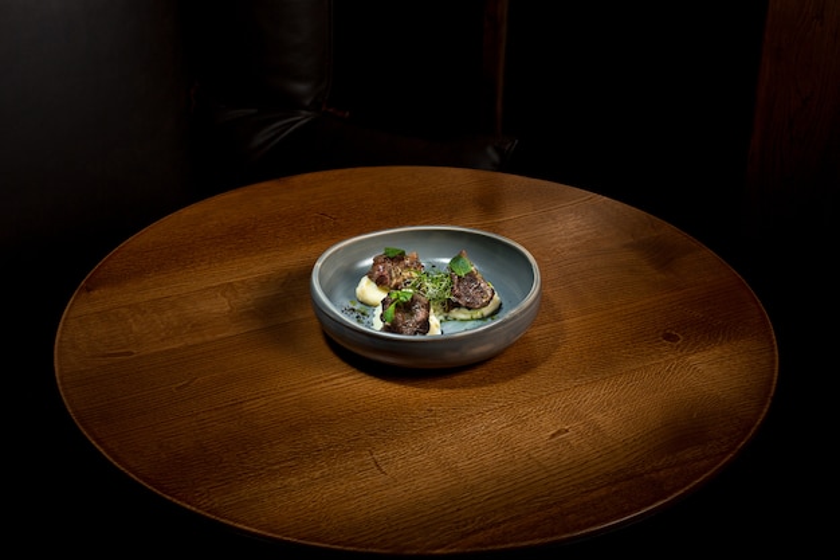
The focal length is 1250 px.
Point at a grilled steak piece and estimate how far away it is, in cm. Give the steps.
Pixel: (395, 270)
Edges: (368, 275), (422, 265)
Apparent size = √((422 - 368)² + (275 - 265)²) = 55 px
Real size ≈ 5.1 cm
Depth = focal length × real size / apparent size = 1250 × 5.1 / 55 = 115.9 cm
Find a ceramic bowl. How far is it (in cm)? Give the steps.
Pixel: (431, 253)
Edges: (313, 298), (538, 293)
Apparent size = √((538 - 313)² + (298 - 293)²) = 225 px
Real size ≈ 21.2 cm
Depth = focal length × real size / apparent size = 1250 × 21.2 / 225 = 117.8 cm
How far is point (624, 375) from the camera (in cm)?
108.4
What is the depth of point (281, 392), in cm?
106.7
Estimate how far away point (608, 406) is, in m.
1.049
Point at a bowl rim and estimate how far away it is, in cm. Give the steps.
Pixel: (423, 340)
Edges: (310, 289), (541, 284)
Apparent size = √((541 - 310)² + (289 - 284)²) = 231 px
Real size ≈ 20.1 cm
Depth = focal length × real size / apparent size = 1250 × 20.1 / 231 = 108.8 cm
